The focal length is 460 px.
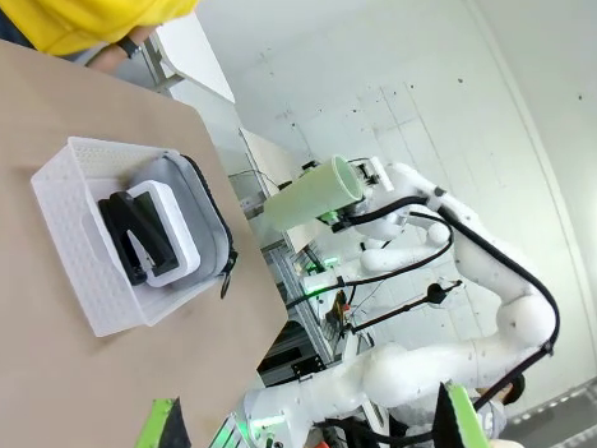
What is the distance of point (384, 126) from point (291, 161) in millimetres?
914

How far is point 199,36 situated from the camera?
163.0cm

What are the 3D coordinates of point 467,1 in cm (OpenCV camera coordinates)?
(131.8, -173.8, 316.4)

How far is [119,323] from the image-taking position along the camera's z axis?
17.74 inches

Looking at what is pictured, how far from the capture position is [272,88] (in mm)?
3562

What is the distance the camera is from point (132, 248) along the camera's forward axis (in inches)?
23.08

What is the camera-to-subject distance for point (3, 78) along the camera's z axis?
461 millimetres

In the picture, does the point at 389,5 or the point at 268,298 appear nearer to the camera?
the point at 268,298

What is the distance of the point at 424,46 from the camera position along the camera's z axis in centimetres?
330.1

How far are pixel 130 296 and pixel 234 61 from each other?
3461 mm

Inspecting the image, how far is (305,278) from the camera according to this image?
2254mm

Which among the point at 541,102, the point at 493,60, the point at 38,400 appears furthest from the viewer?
the point at 493,60

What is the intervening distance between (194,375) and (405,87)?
317.8 cm

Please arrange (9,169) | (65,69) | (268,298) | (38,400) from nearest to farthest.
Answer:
(38,400) < (9,169) < (65,69) < (268,298)

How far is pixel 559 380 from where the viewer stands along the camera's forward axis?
3339mm

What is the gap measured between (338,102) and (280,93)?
0.467 m

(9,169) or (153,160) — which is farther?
(153,160)

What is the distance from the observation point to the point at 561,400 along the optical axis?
10.955ft

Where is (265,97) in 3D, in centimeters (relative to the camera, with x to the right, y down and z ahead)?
(-25.0, -100.5, 358.1)

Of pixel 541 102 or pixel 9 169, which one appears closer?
pixel 9 169

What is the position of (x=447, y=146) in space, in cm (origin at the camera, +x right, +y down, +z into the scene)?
(112.2, -59.8, 335.6)

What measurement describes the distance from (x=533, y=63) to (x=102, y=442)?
128.43 inches

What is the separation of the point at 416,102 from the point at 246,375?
9.902ft
